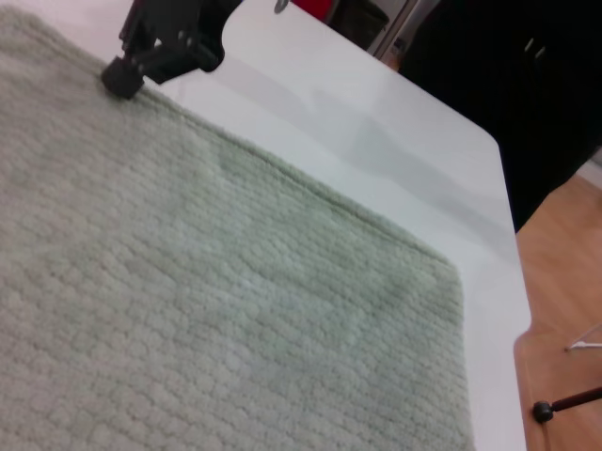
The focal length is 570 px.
(1) Work out how far the spot at (533, 410) is from the camera's viewpoint. (in centimetres) Reply in plain English.
Solution: Maybe 163 centimeters.
(2) What's the camera's distance to the towel @ (188, 310)? (in centimetres) Reply in plain English.
Solution: The camera is 26 centimeters from the towel @ (188, 310).
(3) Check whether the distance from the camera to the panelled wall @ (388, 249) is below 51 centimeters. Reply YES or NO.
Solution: I can't find the panelled wall in this picture.
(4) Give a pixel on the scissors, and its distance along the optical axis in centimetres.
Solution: I don't see any scissors in this image.
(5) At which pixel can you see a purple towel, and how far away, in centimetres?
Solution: I'd need a view that shows the purple towel, and this one doesn't.
